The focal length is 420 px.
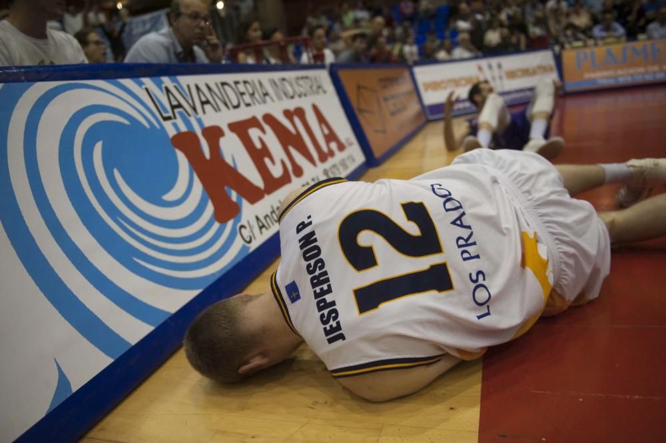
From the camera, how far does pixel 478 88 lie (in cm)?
392

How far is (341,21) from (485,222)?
1255 centimetres

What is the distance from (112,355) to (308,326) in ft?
2.30

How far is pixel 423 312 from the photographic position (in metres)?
1.06

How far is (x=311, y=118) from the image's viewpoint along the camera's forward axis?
323 centimetres

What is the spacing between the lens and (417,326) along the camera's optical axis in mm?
1054

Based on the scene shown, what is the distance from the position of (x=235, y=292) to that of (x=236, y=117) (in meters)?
1.02

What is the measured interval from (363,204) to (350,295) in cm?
27

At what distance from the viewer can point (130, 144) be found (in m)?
1.68

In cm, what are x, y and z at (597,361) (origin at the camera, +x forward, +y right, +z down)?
(119, 75, 40)

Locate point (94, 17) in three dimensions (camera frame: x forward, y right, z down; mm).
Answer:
(6410, -3665, -3128)

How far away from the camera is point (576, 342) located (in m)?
1.29

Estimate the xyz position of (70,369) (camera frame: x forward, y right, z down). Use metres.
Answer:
(1.24, -0.78, 0.44)

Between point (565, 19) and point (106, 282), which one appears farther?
point (565, 19)

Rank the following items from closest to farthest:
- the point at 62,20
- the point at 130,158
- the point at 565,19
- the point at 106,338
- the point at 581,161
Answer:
1. the point at 106,338
2. the point at 130,158
3. the point at 581,161
4. the point at 62,20
5. the point at 565,19

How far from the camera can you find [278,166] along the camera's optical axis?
2520mm

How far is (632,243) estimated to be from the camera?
1.78 m

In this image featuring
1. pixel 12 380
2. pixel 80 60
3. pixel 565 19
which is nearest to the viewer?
pixel 12 380

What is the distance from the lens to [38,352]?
1.18 metres

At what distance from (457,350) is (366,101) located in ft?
11.7

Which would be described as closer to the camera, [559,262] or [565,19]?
[559,262]

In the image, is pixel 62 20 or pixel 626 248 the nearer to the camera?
pixel 626 248

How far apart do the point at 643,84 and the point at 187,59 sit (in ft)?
24.8
